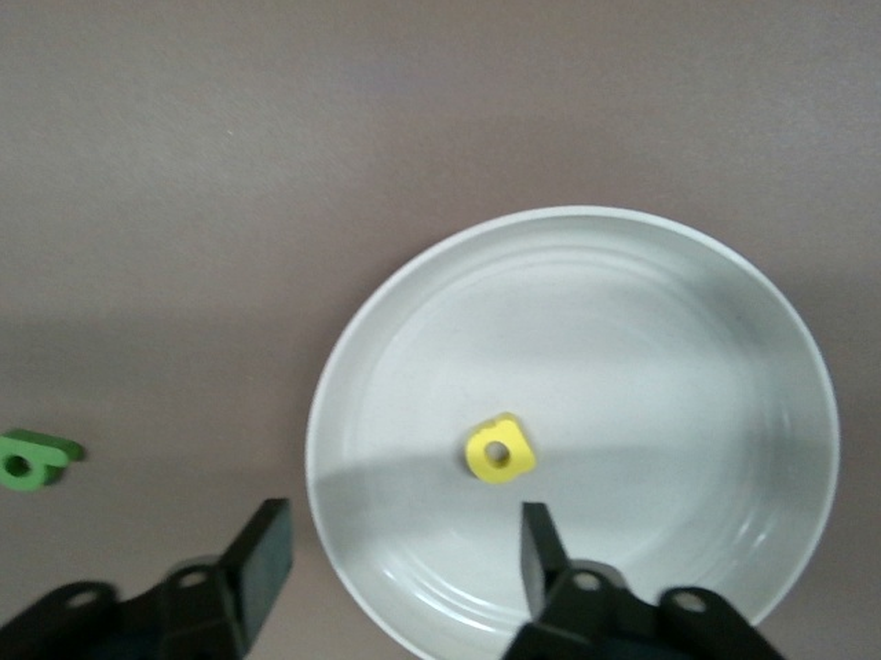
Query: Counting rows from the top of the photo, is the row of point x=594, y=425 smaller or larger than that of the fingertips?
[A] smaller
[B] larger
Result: [A] smaller
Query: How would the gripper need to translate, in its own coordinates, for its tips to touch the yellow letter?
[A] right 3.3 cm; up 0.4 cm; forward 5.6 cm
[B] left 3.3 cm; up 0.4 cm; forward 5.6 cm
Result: [A] right 3.3 cm; up 0.4 cm; forward 5.6 cm
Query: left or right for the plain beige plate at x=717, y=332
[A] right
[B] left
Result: [A] right
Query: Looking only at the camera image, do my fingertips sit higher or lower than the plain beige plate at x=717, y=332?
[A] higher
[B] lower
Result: [B] lower
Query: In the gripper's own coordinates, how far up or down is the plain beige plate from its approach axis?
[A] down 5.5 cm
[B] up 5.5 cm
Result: [B] up 5.5 cm
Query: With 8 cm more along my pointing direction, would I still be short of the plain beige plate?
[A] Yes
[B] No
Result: [B] No
